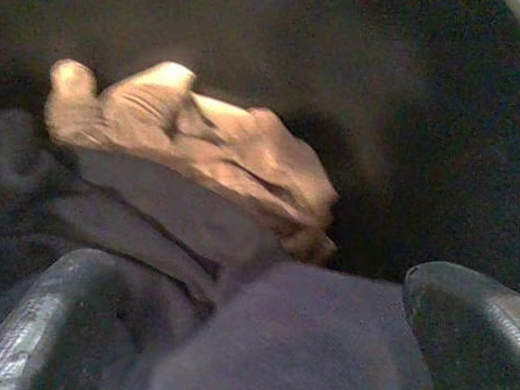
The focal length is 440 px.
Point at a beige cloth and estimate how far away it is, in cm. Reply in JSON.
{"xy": [236, 151], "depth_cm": 28.5}
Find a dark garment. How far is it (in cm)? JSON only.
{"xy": [265, 372], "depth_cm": 10.7}
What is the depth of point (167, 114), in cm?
28.2
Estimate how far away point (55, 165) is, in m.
0.257
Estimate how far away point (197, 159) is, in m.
0.287
